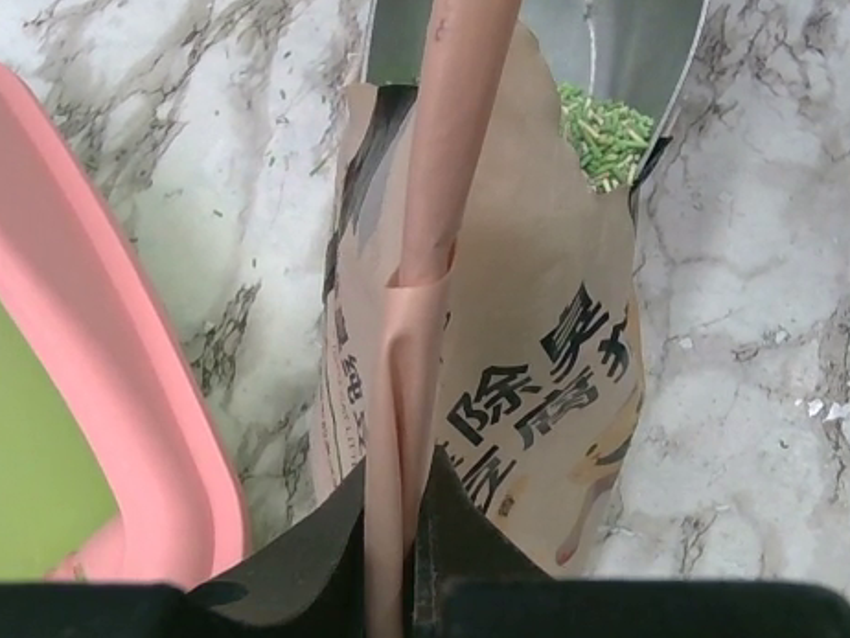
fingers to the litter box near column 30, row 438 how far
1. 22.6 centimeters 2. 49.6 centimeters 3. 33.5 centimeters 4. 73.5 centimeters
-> 3.
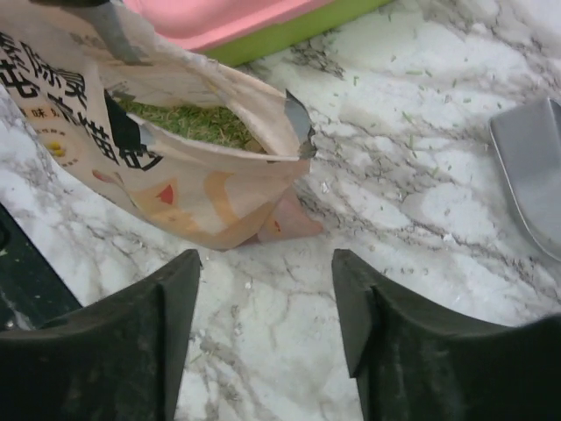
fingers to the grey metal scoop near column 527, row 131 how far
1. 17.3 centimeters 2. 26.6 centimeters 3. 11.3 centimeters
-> 2.
